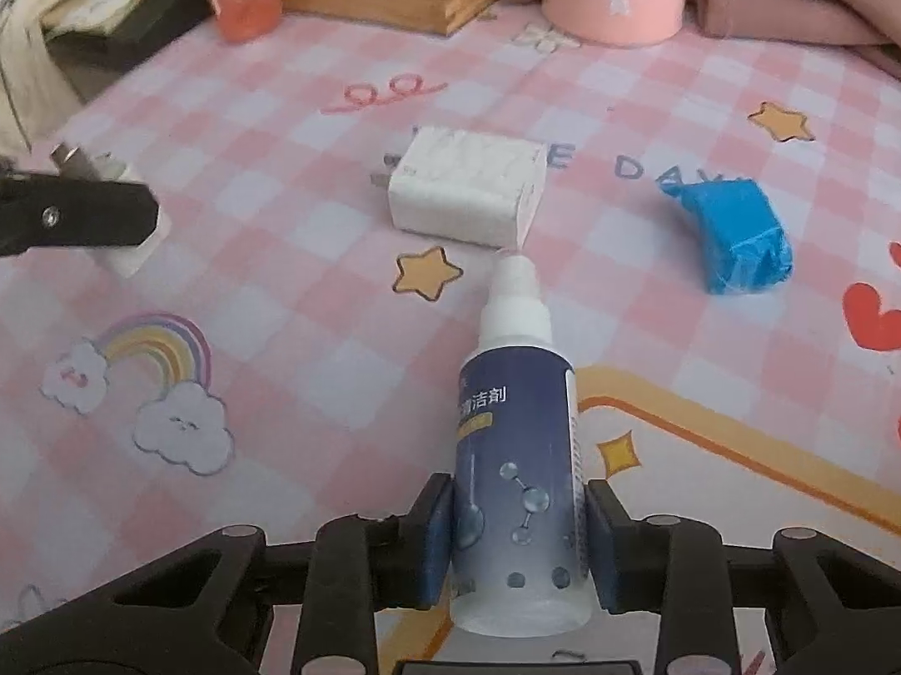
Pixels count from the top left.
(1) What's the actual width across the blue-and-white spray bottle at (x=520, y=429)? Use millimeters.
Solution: Around 26 millimeters across.
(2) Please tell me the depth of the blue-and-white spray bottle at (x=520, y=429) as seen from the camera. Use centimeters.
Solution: About 12.8 centimeters.
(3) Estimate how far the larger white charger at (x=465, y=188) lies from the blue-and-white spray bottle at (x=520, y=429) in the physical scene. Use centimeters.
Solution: My estimate is 11.2 centimeters.
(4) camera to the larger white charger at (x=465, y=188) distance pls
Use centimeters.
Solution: Approximately 21.3 centimeters.
